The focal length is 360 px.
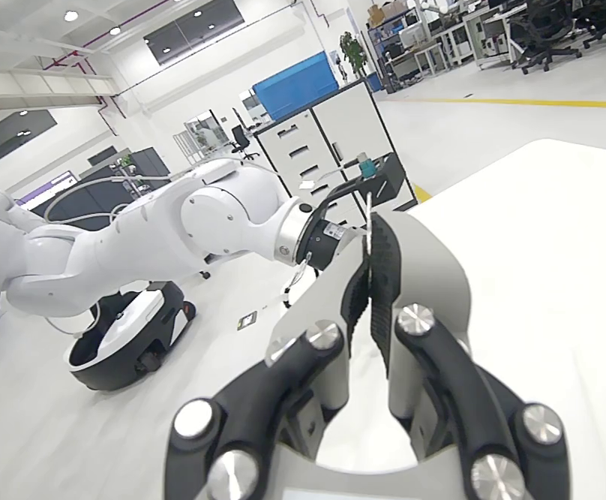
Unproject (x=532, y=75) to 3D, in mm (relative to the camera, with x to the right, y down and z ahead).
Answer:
(2651, -2038, 3668)

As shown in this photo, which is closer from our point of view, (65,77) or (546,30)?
(546,30)

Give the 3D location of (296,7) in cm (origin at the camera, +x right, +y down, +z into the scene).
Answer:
(-11.9, -449.1, 633.6)

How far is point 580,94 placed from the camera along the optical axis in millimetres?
2525

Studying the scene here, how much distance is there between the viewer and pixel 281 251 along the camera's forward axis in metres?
0.40

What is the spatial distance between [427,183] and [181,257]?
2594mm

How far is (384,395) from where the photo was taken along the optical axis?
36.5 centimetres

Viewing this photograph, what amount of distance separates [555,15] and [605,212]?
5104mm

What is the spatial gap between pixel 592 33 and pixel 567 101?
6.981 ft

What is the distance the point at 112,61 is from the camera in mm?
6573

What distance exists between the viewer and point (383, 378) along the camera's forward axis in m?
0.38

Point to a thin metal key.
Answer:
[368, 217]

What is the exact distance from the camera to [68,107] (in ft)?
21.13

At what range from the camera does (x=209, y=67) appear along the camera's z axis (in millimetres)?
6595

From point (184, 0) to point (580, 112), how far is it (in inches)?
264.12

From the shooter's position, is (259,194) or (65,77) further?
(65,77)

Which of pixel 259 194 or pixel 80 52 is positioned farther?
pixel 80 52

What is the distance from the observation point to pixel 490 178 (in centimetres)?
60.9
